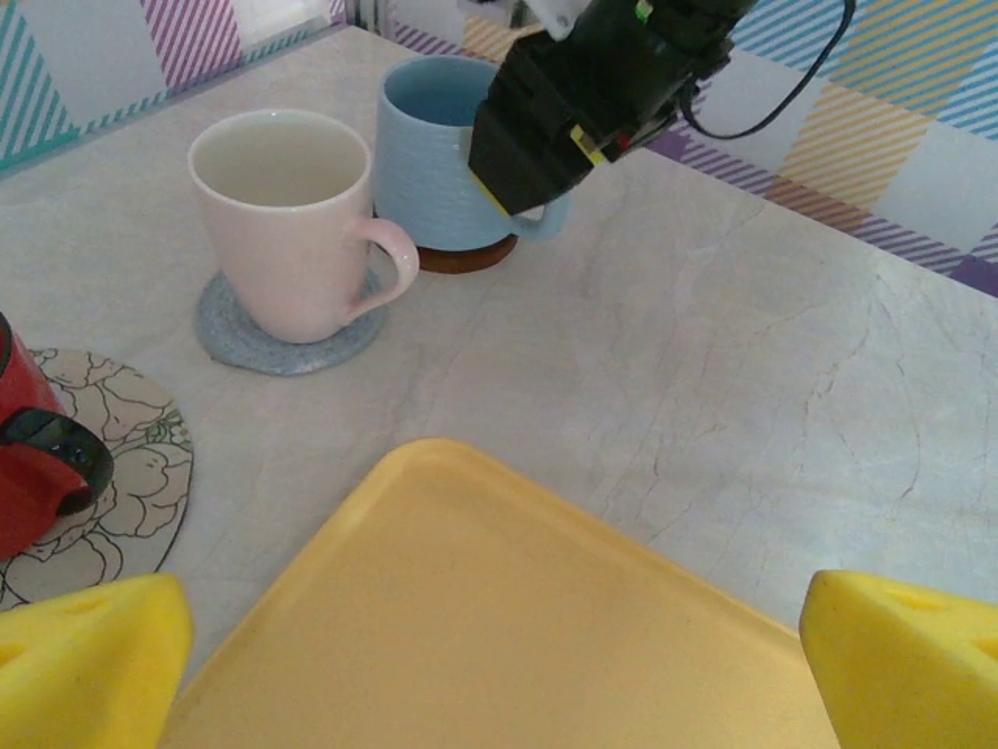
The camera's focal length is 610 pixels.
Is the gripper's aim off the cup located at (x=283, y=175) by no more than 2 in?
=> no
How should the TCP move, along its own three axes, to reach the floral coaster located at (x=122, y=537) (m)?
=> In the gripper's frame, the offset from the fingertips to the floral coaster located at (x=122, y=537) is 0.162 m to the left, 0.109 m down and 0.142 m forward.
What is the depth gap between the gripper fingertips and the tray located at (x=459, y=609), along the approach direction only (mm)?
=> To be level with the tray located at (x=459, y=609), the gripper must still advance 127 mm.
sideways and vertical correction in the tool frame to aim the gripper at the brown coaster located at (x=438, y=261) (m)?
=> Aligning the claw with the brown coaster located at (x=438, y=261) in the gripper's frame takes 0.033 m to the left and 0.035 m down.
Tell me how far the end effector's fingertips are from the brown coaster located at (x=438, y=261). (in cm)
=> Distance from the claw tips to the brown coaster located at (x=438, y=261) is estimated at 32.7 cm.
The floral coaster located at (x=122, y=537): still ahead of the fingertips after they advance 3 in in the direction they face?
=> yes
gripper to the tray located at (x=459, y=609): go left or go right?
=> In this image, the tray located at (x=459, y=609) sits on the gripper's left.
